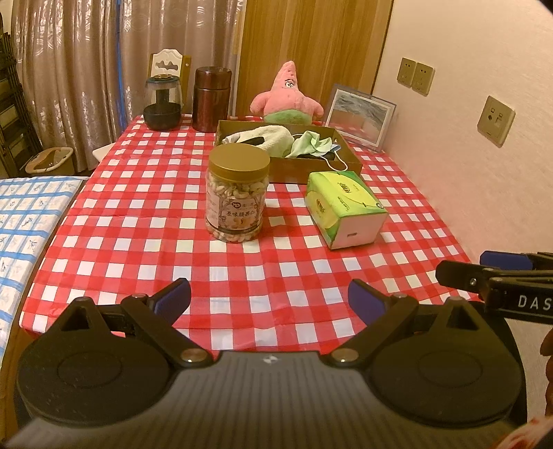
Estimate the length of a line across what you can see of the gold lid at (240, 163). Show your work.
Actual span ≈ 8.7 cm
Edge pixels: (208, 163), (269, 163)
Apparent span = 269 - 208 = 61 px
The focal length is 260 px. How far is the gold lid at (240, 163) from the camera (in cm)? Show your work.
Depth = focal length · actual span / apparent span = 260 · 8.7 / 61 = 37.1 cm
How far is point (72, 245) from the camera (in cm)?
35.0
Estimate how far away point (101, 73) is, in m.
1.243
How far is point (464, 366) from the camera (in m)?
0.042
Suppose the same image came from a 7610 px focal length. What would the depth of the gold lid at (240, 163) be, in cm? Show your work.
Depth = focal length · actual span / apparent span = 7610 · 8.7 / 61 = 1085.4 cm
